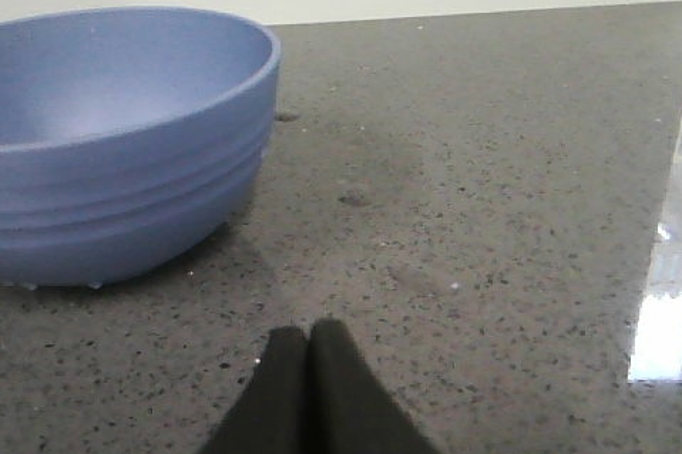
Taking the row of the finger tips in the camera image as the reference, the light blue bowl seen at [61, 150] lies above it.
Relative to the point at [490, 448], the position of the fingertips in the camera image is higher.
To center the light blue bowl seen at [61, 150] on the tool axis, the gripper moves 66 millimeters to the left and 15 millimeters up.
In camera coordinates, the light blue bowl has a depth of 185 millimeters.
